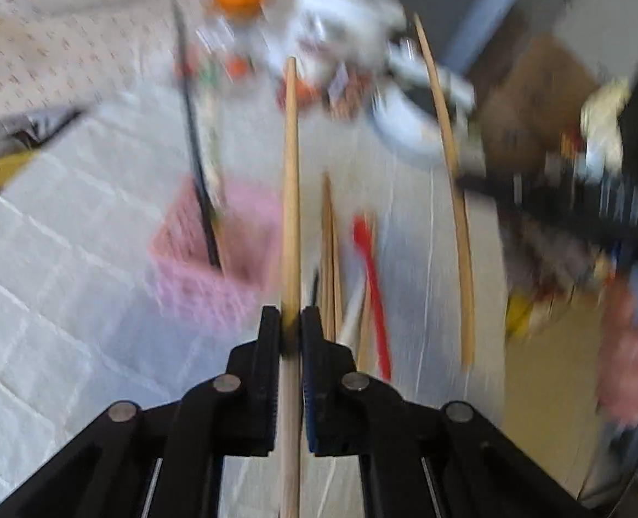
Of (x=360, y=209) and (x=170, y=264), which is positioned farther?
(x=360, y=209)

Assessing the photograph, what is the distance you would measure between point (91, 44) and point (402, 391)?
2.247 ft

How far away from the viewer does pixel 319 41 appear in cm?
36.6

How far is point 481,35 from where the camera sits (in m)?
0.585

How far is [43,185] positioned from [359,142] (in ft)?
1.397

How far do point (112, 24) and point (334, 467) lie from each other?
699 mm

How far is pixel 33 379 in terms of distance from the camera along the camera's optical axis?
176 millimetres

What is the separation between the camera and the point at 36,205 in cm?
23.8

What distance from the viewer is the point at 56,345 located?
0.650 feet

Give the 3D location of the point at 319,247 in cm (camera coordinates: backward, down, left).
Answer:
(-35.3, -1.2, 0.0)

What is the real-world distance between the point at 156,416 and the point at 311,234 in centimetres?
30.0

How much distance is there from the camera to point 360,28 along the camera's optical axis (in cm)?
40.8

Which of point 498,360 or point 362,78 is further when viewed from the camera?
point 362,78

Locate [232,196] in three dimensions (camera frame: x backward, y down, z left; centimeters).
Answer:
(-22.9, -4.4, 6.1)

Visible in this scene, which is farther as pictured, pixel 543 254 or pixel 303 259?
pixel 543 254

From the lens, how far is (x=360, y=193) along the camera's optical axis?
0.425 m

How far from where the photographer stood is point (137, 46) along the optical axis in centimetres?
45.7
